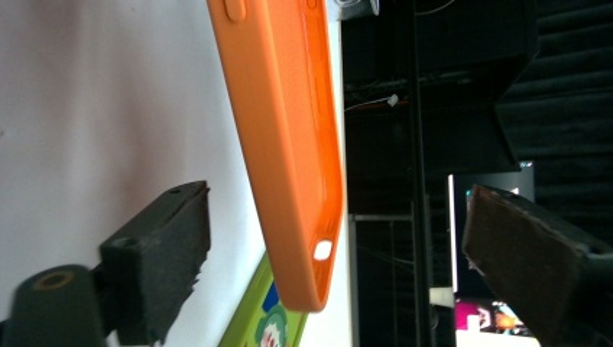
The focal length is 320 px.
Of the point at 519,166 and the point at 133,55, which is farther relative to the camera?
the point at 519,166

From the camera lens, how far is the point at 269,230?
90 millimetres

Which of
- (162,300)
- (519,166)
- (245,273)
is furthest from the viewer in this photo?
(519,166)

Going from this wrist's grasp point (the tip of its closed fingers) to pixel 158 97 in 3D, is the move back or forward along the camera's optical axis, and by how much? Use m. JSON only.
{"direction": "forward", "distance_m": 0.035}

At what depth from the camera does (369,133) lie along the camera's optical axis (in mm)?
1661

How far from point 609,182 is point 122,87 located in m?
2.221

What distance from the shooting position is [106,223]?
0.121 metres

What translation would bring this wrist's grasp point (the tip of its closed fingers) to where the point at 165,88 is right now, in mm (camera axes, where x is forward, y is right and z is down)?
(39, -77, -47)

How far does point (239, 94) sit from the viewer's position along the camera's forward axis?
0.076 metres

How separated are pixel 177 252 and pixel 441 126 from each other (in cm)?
166.5

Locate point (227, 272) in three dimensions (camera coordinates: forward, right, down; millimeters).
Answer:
(193, -48, 61)

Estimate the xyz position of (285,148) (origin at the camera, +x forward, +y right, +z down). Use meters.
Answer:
(0.081, -0.005, -0.006)

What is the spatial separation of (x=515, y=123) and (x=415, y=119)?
3.254 ft

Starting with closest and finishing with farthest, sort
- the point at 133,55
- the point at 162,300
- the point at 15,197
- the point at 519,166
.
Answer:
the point at 162,300
the point at 15,197
the point at 133,55
the point at 519,166

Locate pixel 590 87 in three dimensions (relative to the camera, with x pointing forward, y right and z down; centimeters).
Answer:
(160.6, 146.3, -44.2)

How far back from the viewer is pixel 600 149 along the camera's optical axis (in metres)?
1.618

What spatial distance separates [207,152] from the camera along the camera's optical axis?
0.180 meters

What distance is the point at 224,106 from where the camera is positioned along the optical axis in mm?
197

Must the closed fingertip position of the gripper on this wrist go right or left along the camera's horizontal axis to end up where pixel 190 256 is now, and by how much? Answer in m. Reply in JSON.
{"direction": "left", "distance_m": 0.039}

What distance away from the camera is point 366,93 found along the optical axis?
1655 millimetres

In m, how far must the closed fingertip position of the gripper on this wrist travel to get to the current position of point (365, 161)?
1.578

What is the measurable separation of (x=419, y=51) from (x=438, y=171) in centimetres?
58.8

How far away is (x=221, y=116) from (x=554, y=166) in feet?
6.696

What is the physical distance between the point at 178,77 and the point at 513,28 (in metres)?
1.282

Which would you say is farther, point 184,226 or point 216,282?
point 216,282

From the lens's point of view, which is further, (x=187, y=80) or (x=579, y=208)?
(x=579, y=208)

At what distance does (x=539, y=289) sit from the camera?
6.9cm
